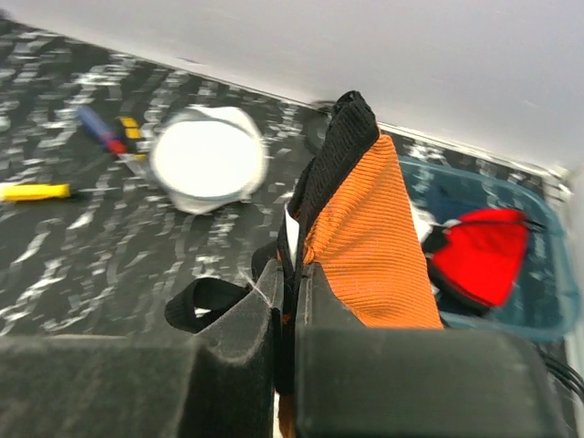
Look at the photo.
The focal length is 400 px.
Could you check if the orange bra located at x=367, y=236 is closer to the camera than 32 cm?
yes
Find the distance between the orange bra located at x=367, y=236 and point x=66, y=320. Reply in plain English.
46.7 cm
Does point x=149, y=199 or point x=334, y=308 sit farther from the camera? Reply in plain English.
Point x=149, y=199 lies farther out.
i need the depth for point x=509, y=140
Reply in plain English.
Somewhere near 72.6 cm.
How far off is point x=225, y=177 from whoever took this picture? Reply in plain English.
58.4 cm from the camera.
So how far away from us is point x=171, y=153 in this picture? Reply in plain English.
Roughly 59.6 cm.
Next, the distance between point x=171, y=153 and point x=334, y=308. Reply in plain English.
~54.9 cm
